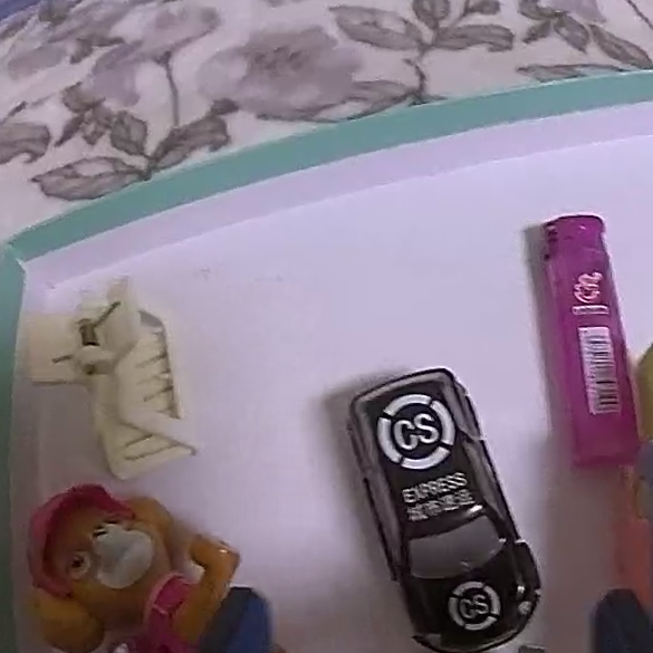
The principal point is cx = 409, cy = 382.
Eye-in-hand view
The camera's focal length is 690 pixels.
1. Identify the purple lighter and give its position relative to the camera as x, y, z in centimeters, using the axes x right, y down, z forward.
4.4, -2.3, 18.3
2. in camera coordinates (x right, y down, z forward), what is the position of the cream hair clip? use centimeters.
-7.9, -1.0, 16.4
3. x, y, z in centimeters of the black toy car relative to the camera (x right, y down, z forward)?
0.3, 1.9, 15.0
